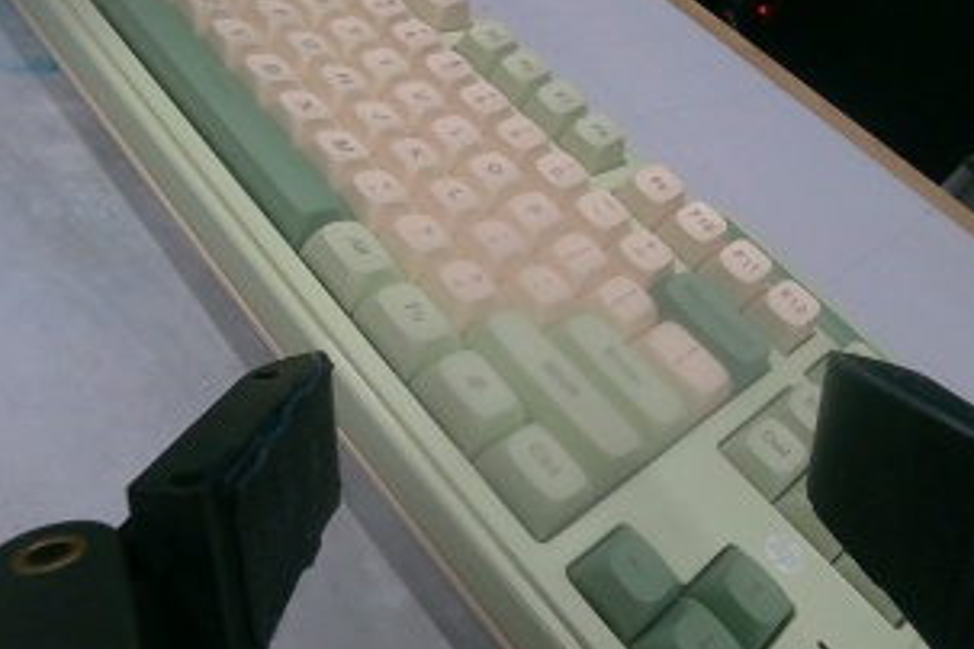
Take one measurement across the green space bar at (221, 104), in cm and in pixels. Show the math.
Physical span ≈ 1.7 cm
Opposite edges: (194, 127), (241, 88)
Span in pixels = √((241 − 194)² + (127 − 88)²) = 61 px
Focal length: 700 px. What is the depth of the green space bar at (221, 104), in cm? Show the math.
Depth = focal length × physical span / span in pixels = 700 × 1.7 / 61 = 19.5 cm
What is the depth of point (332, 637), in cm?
14.0
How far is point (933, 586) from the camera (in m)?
0.08
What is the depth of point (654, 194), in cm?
22.0
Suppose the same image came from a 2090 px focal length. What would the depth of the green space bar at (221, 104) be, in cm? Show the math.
Depth = focal length × physical span / span in pixels = 2090 × 1.7 / 61 = 58.2 cm
